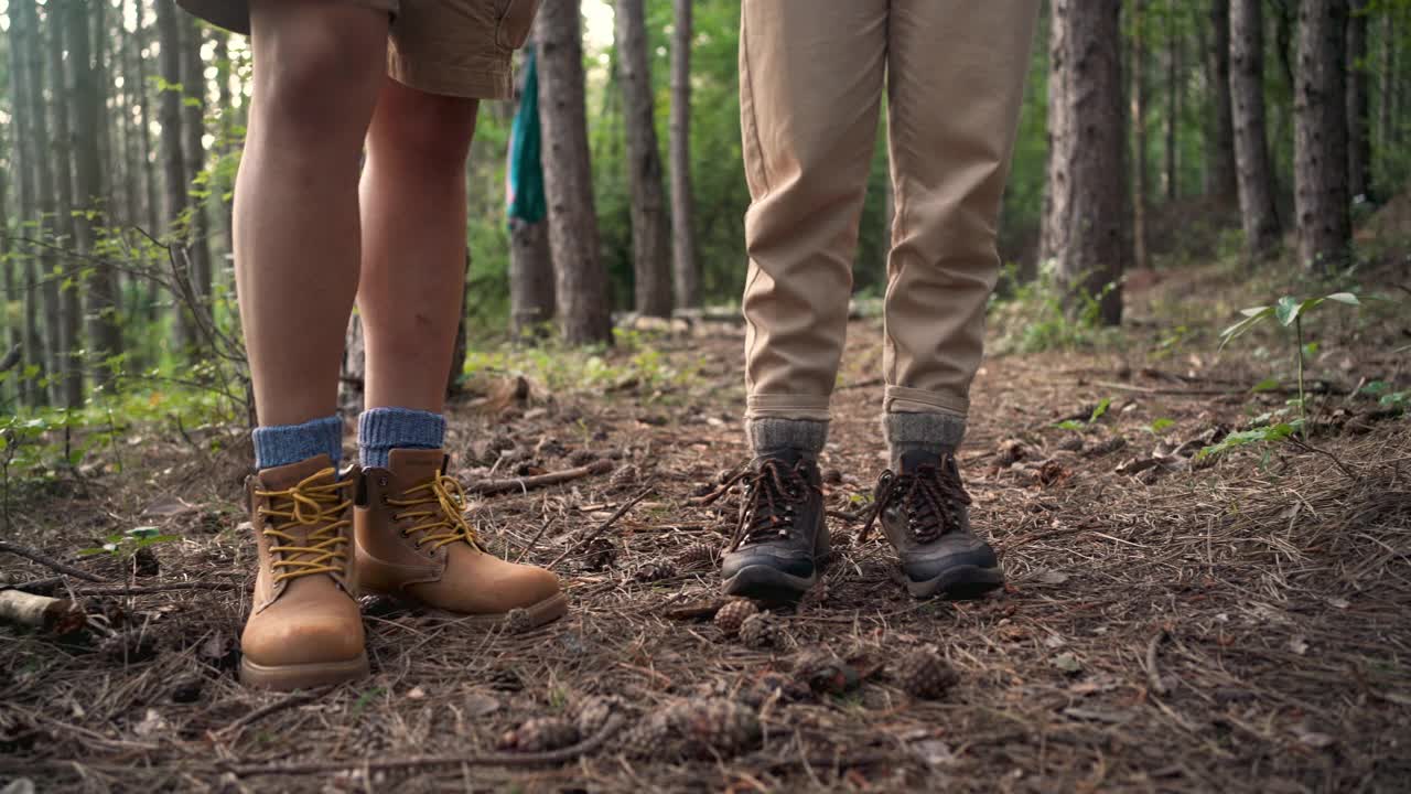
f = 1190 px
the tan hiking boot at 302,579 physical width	9.3 cm
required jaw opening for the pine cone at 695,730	4.6 cm
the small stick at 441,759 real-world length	30.3 cm
